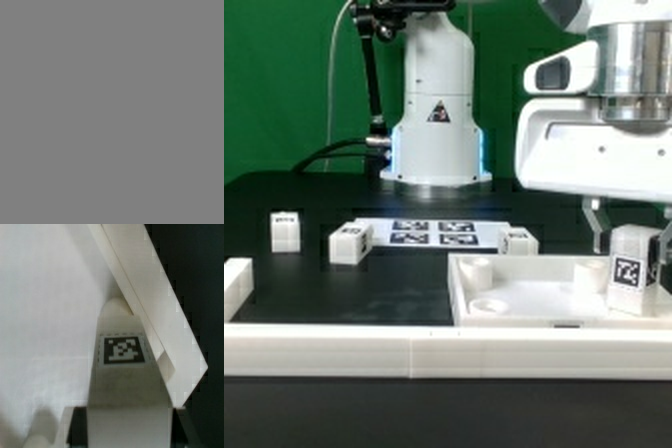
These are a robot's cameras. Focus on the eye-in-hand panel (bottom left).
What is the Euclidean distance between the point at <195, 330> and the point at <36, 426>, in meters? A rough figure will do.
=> It comes to 0.17 m.
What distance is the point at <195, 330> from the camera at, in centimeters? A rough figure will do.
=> 15 cm.
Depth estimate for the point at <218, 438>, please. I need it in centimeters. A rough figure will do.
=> About 18 cm.
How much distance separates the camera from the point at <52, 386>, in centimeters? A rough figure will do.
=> Depth: 15 cm.
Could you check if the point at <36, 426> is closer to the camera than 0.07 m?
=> No
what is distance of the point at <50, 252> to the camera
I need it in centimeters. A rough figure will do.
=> That's 13 cm.
